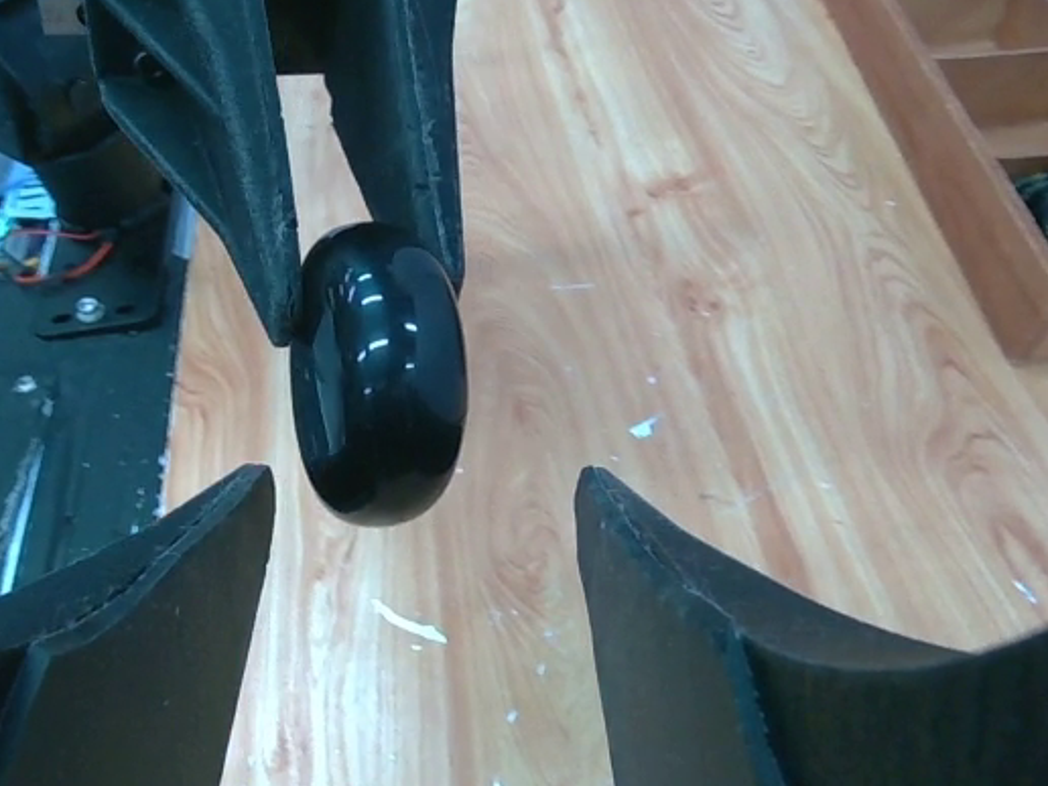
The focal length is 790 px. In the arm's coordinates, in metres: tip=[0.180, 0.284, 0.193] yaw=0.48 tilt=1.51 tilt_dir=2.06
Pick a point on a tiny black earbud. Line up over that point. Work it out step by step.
Tiny black earbud: at (378, 356)
Going straight down, the gripper lands at: (422, 486)
Gap right in the image ≈ -0.001 m
Gap up in the image ≈ -0.005 m (measured in the arm's xy plane; from this camera angle, the point appears above the landing spot)
Image right, in the arm's axes = (cos(yaw), sin(yaw)) = (cos(0.48), sin(0.48)) = (0.887, 0.462)
Image up, in the arm's axes = (-sin(yaw), cos(yaw)) = (-0.462, 0.887)
Move = gap right * image right + gap up * image up = -0.001 * (0.887, 0.462) + (-0.005) * (-0.462, 0.887) = (0.001, -0.005) m
Target = tip + move = (0.180, 0.284) + (0.001, -0.005) = (0.181, 0.279) m
Length of the move = sqrt(0.001^2 + (-0.005)^2) = 0.005 m
Lined up before the move (within 0.02 m)? 0.005 < 0.02, so yes
